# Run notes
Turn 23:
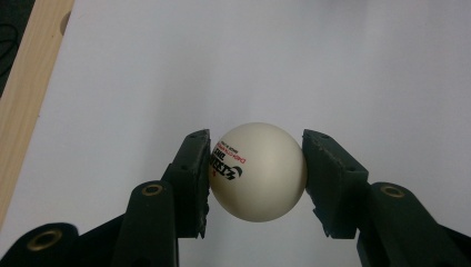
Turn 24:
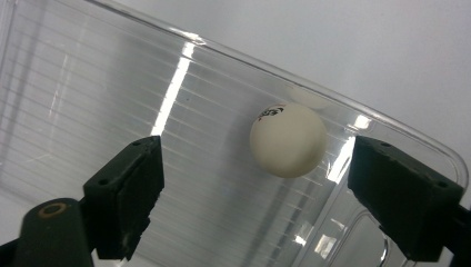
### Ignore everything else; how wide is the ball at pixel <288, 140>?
About 3.8 cm

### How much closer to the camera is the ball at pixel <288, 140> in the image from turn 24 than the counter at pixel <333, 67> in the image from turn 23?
15.0 cm

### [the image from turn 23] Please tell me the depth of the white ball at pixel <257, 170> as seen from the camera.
About 7.5 cm

